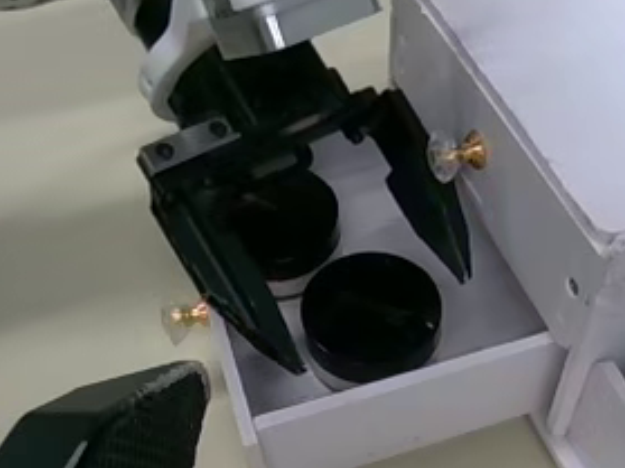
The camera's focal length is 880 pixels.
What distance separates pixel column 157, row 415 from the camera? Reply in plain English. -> Depth: 89 millimetres.
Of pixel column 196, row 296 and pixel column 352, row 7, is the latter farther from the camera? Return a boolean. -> false
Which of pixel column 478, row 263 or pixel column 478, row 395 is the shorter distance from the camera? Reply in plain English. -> Pixel column 478, row 395 is nearer the lens.
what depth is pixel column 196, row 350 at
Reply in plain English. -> Its depth is about 364 millimetres.
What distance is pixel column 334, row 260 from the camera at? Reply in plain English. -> It's about 345 millimetres away.
